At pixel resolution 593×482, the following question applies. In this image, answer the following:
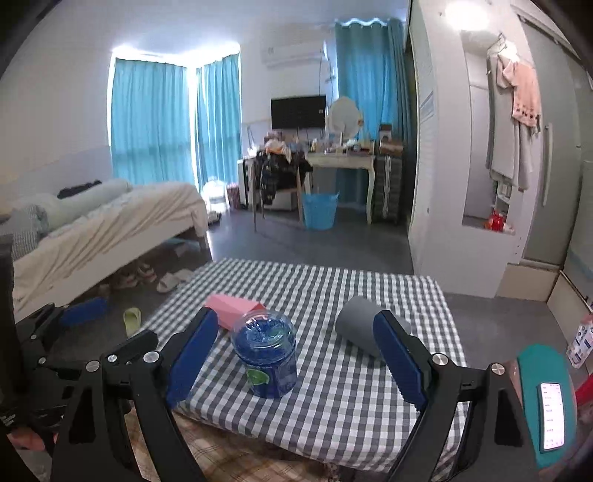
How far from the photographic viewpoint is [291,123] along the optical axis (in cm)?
260.0

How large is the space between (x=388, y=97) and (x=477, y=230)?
1974mm

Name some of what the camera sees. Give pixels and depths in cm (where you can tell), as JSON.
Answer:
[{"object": "teal case", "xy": [548, 408]}, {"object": "clear blue plastic cup", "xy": [265, 356]}, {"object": "checked tablecloth", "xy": [333, 400], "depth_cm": 24.9}, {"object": "grey cup-like cylinder", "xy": [361, 328], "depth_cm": 30.5}]

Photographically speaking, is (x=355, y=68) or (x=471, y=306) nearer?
(x=471, y=306)

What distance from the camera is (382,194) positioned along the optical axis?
2.22 metres

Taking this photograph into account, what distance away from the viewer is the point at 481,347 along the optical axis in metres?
0.79

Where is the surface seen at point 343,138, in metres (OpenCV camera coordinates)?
(0.552, -1.292, 2.413)

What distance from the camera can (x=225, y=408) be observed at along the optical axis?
235 millimetres

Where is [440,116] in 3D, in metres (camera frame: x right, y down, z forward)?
(0.718, -0.665, 0.832)

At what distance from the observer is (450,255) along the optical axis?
1.10 metres

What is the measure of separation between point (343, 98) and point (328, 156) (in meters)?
0.80

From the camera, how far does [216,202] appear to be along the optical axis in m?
2.94

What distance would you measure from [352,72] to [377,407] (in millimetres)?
3026

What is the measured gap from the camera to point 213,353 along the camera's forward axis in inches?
12.79

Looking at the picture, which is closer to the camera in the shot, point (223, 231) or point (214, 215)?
point (223, 231)

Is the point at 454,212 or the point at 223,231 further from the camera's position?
the point at 223,231

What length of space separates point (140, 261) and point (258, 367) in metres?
1.66

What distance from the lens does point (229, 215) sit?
2742mm
